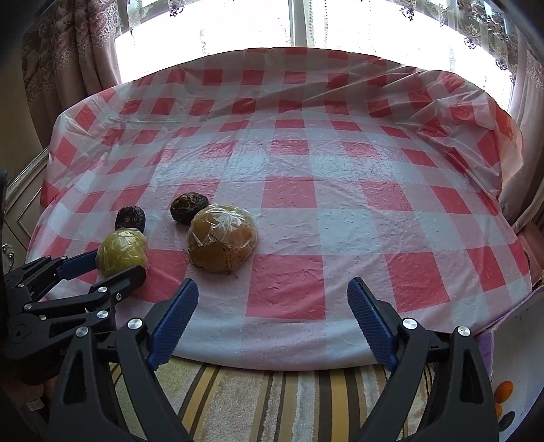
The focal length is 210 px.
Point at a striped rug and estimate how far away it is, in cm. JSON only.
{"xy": [231, 398], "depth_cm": 9.1}
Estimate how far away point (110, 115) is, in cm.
38.1
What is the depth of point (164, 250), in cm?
18.3
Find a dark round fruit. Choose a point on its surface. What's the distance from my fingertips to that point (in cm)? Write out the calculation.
Where the fingertips would meet: at (275, 283), depth ≈ 12.9 cm
Dark round fruit: at (186, 206), depth ≈ 19.4 cm
Ahead = object depth - fingertip depth = 19.4 - 12.9 = 6.5 cm
Right of the fingertips ≈ -8.7 cm
Down from the fingertips ≈ -5.5 cm
Straight-line distance = √(ahead² + right² + down²) = √(6.5² + (-8.7)² + (-5.5)²) = 12.2 cm
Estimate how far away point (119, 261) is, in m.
0.13
